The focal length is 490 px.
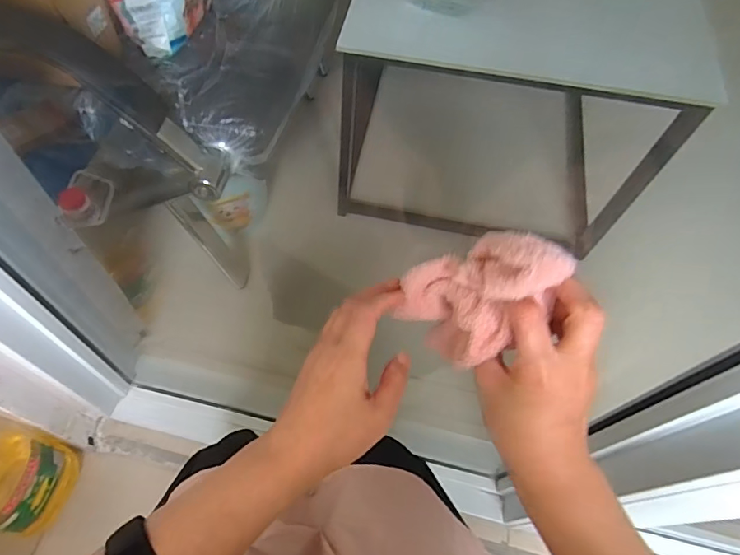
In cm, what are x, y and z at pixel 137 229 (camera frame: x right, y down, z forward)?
(-43.1, -8.9, 86.7)

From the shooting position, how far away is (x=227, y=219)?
1023mm

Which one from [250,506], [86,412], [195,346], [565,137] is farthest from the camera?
[565,137]

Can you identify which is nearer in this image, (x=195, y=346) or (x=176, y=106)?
(x=176, y=106)

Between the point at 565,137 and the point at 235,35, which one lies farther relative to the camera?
the point at 565,137

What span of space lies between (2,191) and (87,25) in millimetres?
320

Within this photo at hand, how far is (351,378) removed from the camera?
0.312 m

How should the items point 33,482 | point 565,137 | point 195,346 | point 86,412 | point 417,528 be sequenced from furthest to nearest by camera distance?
1. point 565,137
2. point 195,346
3. point 86,412
4. point 33,482
5. point 417,528

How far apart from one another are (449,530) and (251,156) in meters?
0.583

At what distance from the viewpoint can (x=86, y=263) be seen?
73.1cm

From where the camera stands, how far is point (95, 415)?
848mm

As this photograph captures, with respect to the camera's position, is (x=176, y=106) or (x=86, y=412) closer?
(x=176, y=106)

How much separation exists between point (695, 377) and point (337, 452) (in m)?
0.297

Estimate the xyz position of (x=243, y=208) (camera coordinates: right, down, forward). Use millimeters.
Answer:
(-276, -149, 1036)

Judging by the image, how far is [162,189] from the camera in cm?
84.2

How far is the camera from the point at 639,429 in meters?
0.478

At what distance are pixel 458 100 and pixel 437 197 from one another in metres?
0.262

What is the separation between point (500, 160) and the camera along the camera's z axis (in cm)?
132.8

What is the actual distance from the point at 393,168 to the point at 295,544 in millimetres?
1103

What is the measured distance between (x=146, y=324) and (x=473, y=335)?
0.835 meters

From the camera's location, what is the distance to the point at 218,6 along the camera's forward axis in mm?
842

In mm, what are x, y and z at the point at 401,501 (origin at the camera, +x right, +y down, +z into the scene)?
(30, 219, 481)

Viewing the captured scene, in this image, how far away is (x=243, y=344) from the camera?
1.020 meters
